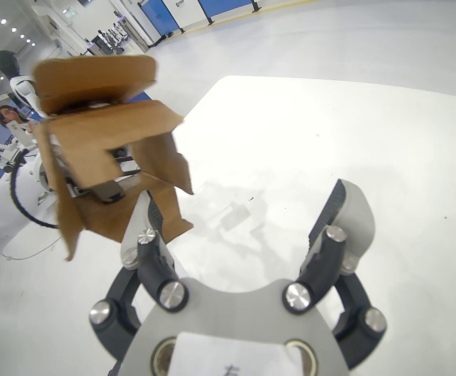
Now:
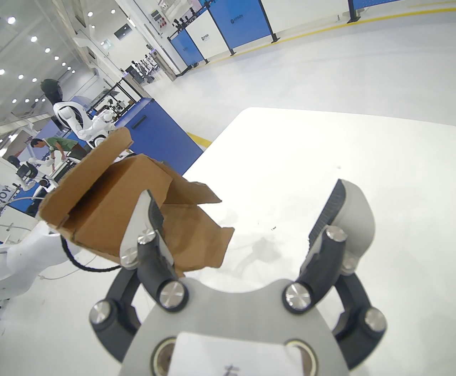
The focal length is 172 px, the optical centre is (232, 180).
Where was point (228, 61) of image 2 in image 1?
[206, 30]
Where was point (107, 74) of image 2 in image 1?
[71, 46]
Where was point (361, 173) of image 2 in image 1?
[339, 138]
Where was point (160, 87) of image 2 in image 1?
hidden
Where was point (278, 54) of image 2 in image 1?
[259, 24]
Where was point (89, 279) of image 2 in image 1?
[69, 267]
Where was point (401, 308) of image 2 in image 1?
[378, 268]
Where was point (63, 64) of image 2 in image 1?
[22, 36]
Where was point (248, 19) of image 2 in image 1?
out of view
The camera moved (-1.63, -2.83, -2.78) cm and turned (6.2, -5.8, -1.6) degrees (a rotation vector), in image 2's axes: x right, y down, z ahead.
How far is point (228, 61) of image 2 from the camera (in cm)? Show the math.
In image 1: (206, 30)
Lens distortion: too large to triangulate
Estimated depth ≈ 400.5 cm
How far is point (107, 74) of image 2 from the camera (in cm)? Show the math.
In image 1: (71, 46)
Lens distortion: too large to triangulate
Estimated depth ≈ 506.7 cm
